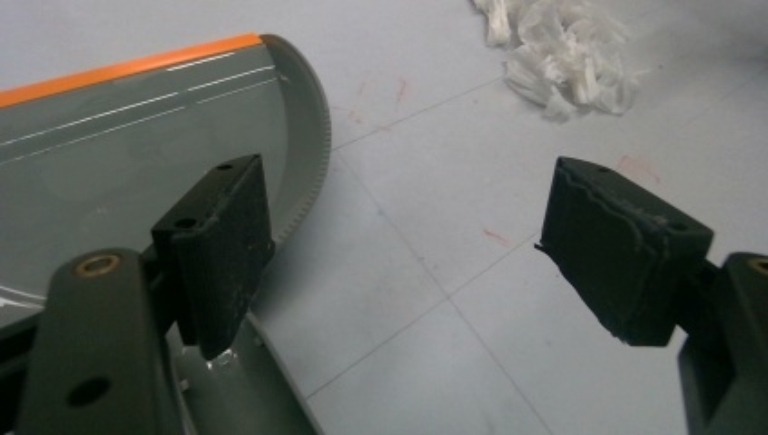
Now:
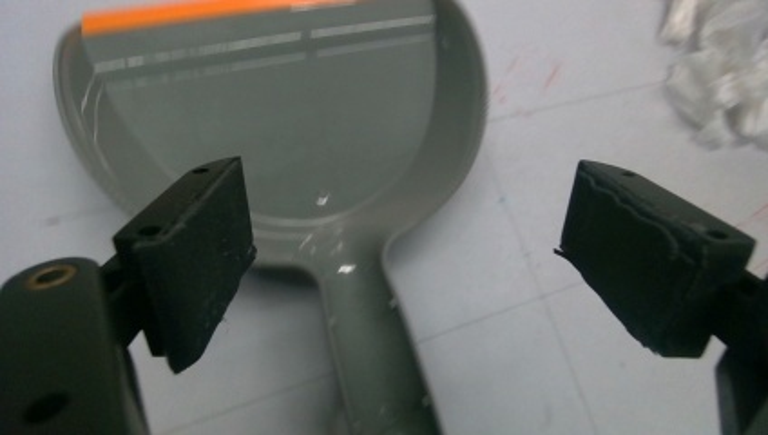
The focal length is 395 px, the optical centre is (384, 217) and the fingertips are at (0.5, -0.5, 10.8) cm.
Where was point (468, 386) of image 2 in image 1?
[392, 421]
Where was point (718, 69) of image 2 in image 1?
[540, 55]
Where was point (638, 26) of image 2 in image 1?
[467, 37]
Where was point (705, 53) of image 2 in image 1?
[526, 44]
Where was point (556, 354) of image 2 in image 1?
[479, 353]
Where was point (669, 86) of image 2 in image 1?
[508, 78]
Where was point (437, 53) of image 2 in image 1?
[281, 88]
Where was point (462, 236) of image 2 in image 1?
[347, 259]
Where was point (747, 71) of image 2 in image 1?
[561, 50]
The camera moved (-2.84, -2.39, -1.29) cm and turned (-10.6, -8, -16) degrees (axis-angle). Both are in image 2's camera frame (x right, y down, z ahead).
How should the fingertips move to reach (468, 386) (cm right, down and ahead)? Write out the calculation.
Match in image 1: (392, 421)
Lens distortion: small
Corrected for the turn = (392, 421) rotated by (10.6, 8, 16) degrees = (401, 339)
Parallax in x = 401 - 468 = -67 px
Pixels from centre = 401 - 384 = 17 px
Depth = (focal length * move right - pixels from centre * move ahead) / parallax = (395 * (-2.84) - 17 * (-1.29)) / (-67) = (-1121.8 - (-21.93)) / (-67) = -1099.87 / (-67) = 16.4 cm
Right of the camera = (x - centre x) * depth / focal length = (468 - 384) * 16.4 / 395 = 3.5 cm
Down from the camera = (y - centre y) * depth / focal length = (386 - 217) * 16.4 / 395 = 7.0 cm
Offset = (right, down, depth) - fingertips = (3.5, 7.0, 16.4) - (0.5, -0.5, 10.8) = (3.0, 7.5, 5.6) cm
If I closed now, would that point be between the fingertips? no
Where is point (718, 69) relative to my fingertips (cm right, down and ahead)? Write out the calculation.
Match in image 1: (540, 55)
Lens distortion: small
Corrected for the turn = (540, 55) rotated by (10.6, 8, 16) degrees = (685, 14)
Parallax in y = 14 - 69 = -55 px
Pixels from centre = 14 - 217 = -203 px
Depth = (focal length * move down - pixels from centre * move ahead) / parallax = (395 * (-2.39) - (-203) * (-1.29)) / (-55) = (-944.05 - 261.87) / (-55) = -1205.92 / (-55) = 21.9 cm
Right of the camera ≈ 18.7 cm
Down from the camera ≈ -8.3 cm
Offset = (right, down, depth) - fingertips = (18.7, -8.3, 21.9) - (0.5, -0.5, 10.8) = (18.2, -7.8, 11.1) cm
If I closed now, would that point be between the fingertips? no
